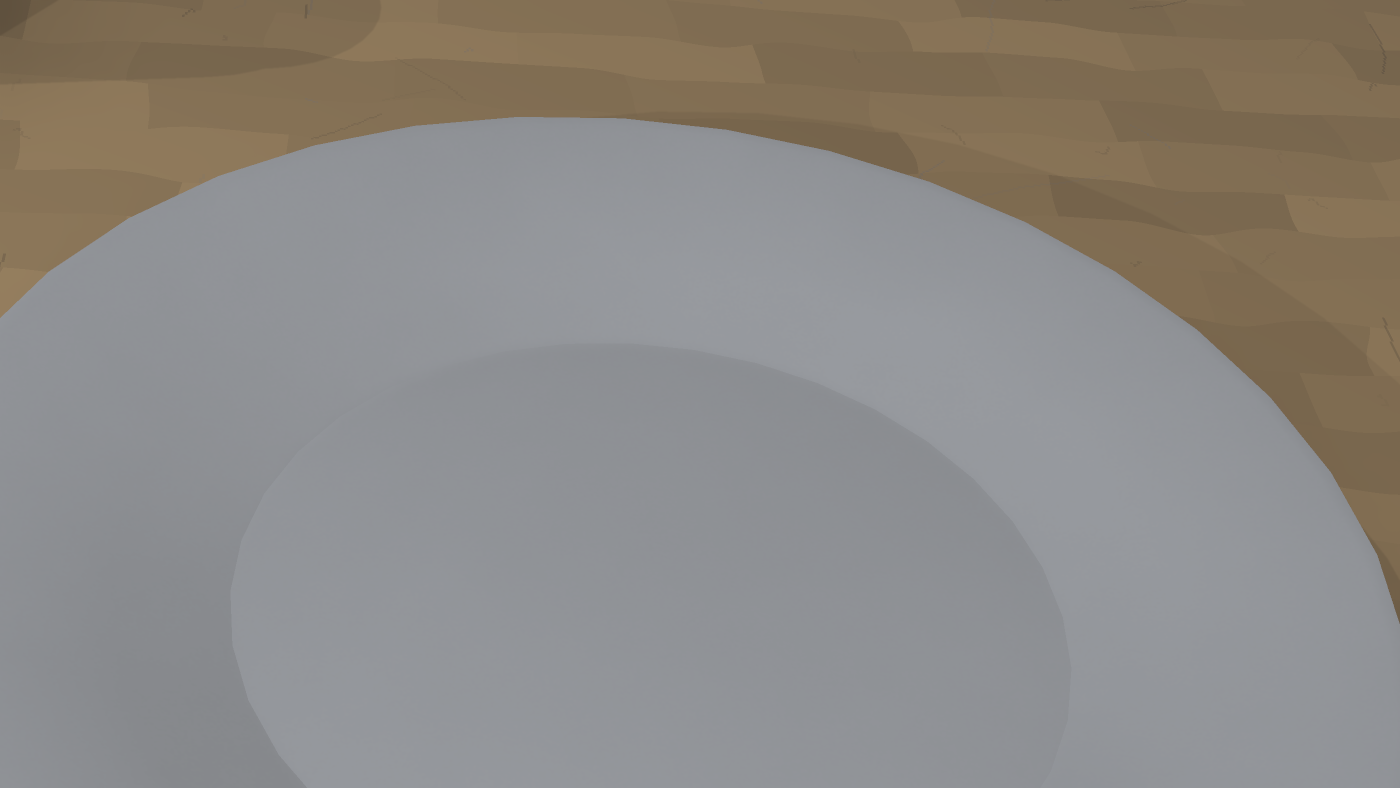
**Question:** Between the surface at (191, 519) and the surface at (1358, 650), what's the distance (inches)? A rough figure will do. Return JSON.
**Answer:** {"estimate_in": 8}

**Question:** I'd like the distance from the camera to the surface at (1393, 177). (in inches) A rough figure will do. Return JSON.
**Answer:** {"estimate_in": 22}

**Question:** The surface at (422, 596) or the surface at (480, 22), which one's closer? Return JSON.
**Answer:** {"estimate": "surface at (422, 596)"}

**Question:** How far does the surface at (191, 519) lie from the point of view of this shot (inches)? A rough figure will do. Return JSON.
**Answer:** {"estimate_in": 16}

